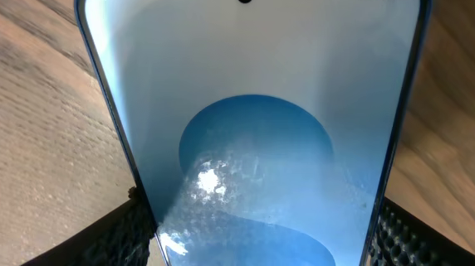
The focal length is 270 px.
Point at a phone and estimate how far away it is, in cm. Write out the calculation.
Location: (252, 92)
Edges: (113, 116), (402, 116)
Span in pixels = 402 - 113 = 289 px
Real span ≈ 7.8 cm
Distance = focal length · real span / span in pixels = 270 · 7.8 / 289 = 7.3 cm
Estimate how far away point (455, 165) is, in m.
0.107
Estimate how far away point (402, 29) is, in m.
0.061
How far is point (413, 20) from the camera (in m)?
0.060
